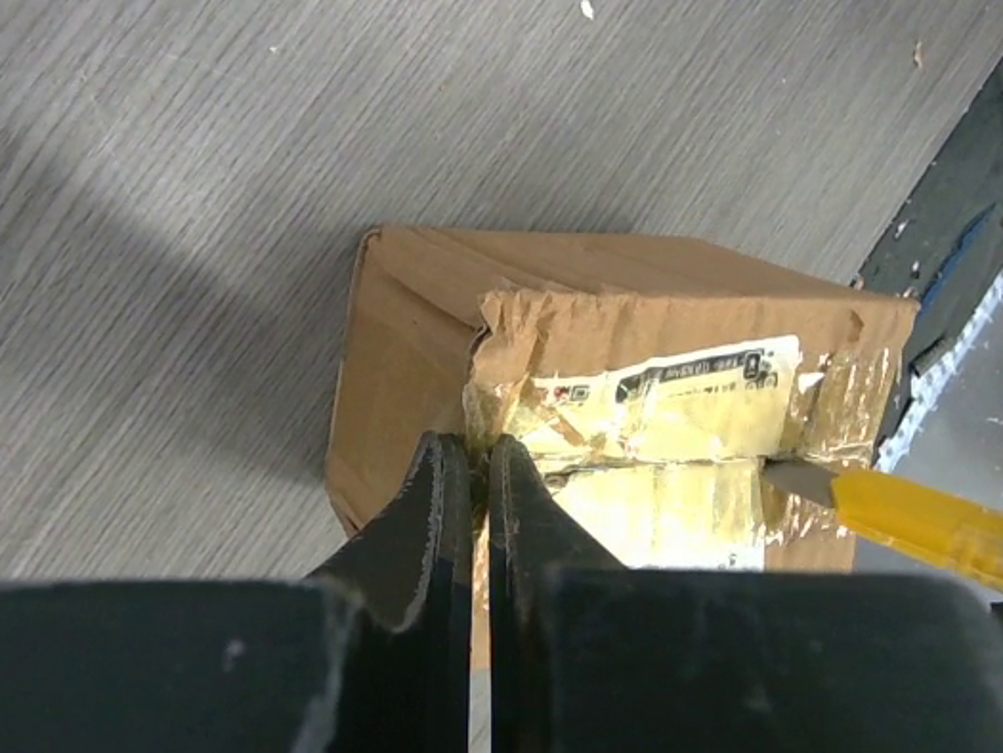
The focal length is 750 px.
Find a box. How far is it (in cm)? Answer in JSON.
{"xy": [650, 364], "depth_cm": 15.2}
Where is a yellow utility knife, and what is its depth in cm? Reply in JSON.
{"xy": [938, 528], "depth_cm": 15.0}
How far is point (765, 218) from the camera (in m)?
0.293
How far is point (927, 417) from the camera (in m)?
0.418
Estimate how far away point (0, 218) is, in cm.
15.9
